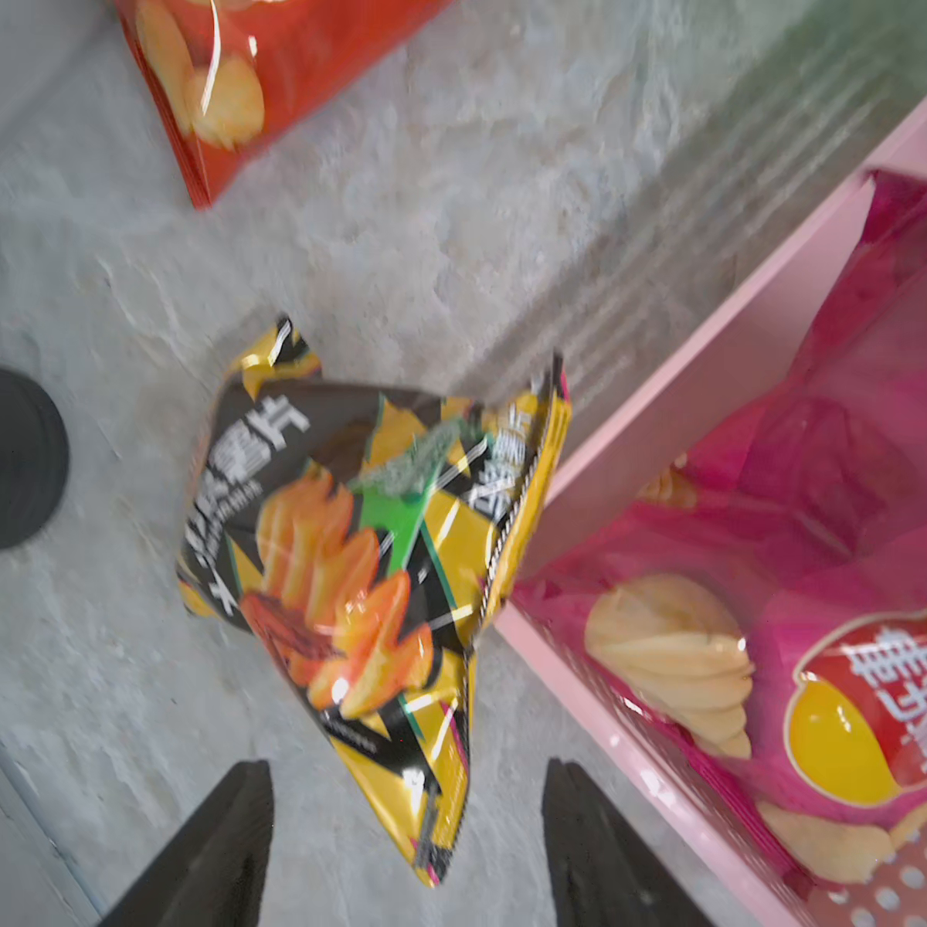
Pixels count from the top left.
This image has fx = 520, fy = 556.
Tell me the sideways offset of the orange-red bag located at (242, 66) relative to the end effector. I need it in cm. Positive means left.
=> 9
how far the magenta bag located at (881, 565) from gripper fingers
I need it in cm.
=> 18
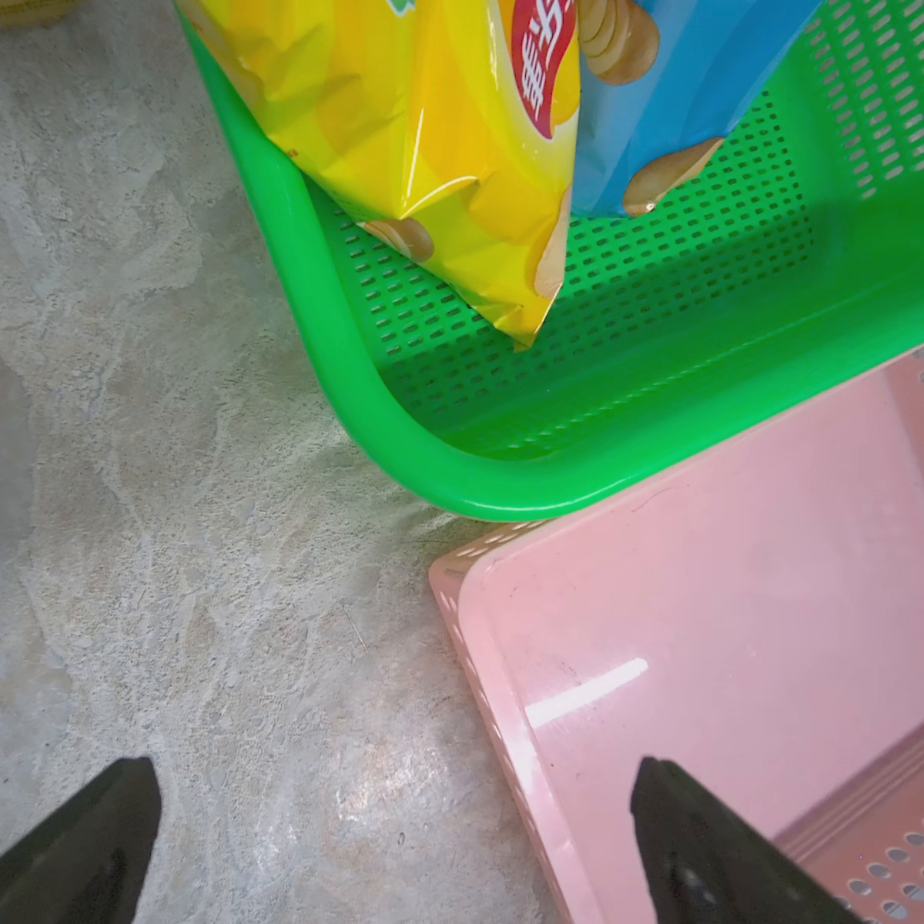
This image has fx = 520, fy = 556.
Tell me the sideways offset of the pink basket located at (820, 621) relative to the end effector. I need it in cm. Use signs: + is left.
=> -24
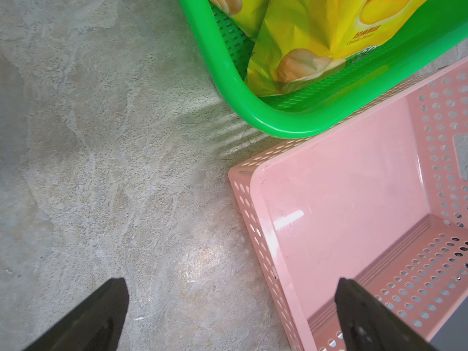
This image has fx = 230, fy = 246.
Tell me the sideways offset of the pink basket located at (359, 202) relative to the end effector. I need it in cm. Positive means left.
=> -17
